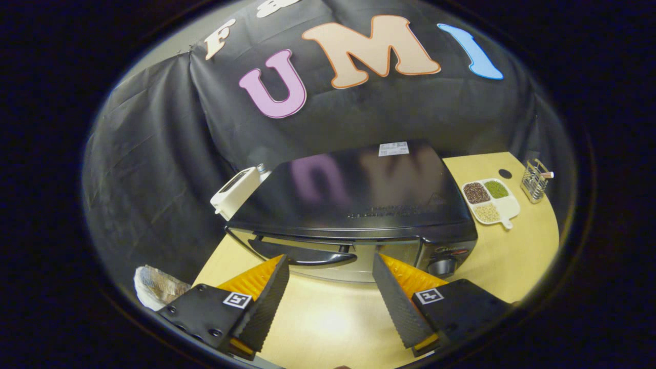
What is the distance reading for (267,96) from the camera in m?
0.505

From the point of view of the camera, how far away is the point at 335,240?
144mm

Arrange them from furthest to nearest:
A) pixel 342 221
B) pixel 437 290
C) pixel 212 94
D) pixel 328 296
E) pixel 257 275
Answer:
1. pixel 212 94
2. pixel 328 296
3. pixel 342 221
4. pixel 257 275
5. pixel 437 290

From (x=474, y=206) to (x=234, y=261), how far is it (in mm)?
644

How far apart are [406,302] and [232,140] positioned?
884mm

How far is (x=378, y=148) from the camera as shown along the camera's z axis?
0.832ft

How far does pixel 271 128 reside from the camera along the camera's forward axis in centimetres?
60.6

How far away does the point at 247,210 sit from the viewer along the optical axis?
232mm

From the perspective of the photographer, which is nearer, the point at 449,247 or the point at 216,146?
the point at 449,247

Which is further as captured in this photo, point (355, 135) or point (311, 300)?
point (355, 135)

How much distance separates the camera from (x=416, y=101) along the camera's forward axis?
1.273ft

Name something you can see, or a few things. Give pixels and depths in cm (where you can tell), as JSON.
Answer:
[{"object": "knob", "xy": [442, 266], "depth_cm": 11.4}, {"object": "pale wooden table", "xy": [328, 328]}, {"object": "small wire basket", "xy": [534, 182]}, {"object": "toaster oven", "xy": [353, 205], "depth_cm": 16.8}]

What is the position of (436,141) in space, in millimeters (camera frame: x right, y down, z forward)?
(348, -188, 456)

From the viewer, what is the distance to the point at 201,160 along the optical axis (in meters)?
0.642

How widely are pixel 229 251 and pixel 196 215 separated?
0.401 meters

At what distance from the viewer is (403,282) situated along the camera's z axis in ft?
0.287

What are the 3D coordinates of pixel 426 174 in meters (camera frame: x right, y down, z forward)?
(0.105, -0.021, 0.166)

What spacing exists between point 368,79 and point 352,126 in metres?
0.193
